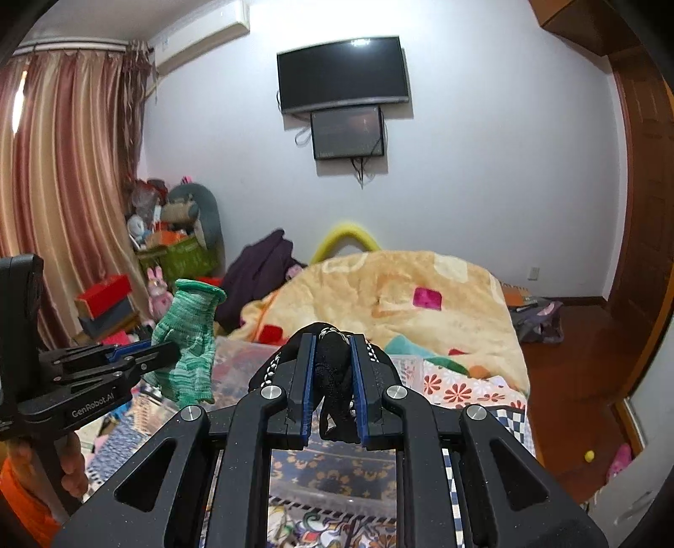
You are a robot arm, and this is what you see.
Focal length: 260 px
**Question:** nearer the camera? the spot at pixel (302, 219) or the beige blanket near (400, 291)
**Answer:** beige blanket near (400, 291)

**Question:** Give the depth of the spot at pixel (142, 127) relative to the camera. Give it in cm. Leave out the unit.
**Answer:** 149.1

